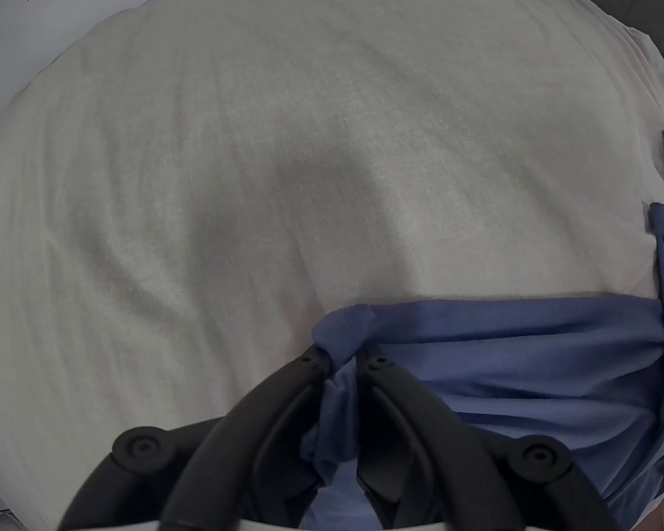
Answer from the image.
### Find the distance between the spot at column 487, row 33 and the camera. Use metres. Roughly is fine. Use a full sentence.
The camera sees the spot at column 487, row 33 at a depth of 0.18 m.

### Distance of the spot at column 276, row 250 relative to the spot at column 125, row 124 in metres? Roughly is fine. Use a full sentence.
The direct distance between the spot at column 125, row 124 and the spot at column 276, row 250 works out to 0.19 m.

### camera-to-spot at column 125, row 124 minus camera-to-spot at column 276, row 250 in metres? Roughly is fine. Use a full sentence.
The spot at column 125, row 124 is farther from the camera than the spot at column 276, row 250 by 0.03 m.

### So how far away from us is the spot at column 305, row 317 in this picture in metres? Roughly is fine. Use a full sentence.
The distance between the lens and the spot at column 305, row 317 is 0.13 m.

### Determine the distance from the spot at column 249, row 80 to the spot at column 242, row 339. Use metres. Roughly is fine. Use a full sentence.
The straight-line distance between the spot at column 249, row 80 and the spot at column 242, row 339 is 0.18 m.

